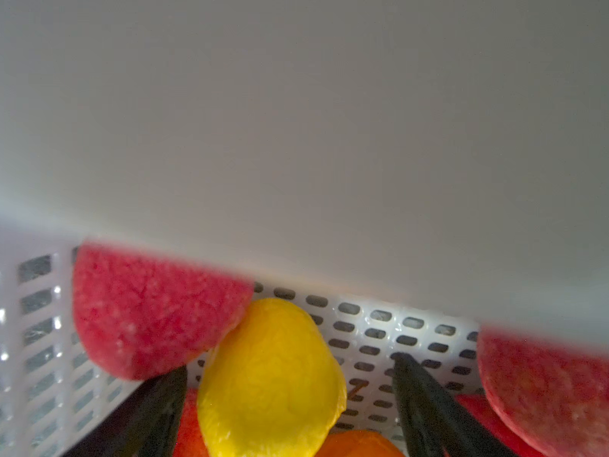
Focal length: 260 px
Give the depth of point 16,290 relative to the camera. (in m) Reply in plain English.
Seen from the camera, point 16,290 lies at a depth of 0.067 m.
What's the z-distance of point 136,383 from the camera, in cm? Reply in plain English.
From the lens, point 136,383 is about 13.1 cm away.
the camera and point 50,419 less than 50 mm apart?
no
